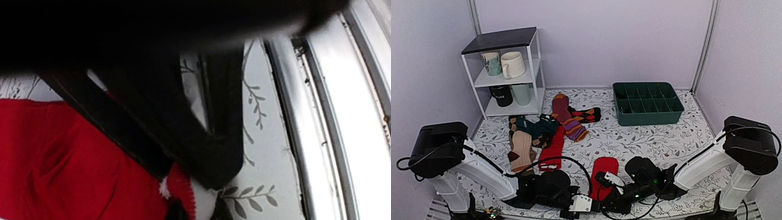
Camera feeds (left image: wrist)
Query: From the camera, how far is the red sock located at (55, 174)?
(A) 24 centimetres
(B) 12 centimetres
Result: B
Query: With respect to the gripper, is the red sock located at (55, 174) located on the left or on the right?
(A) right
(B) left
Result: B
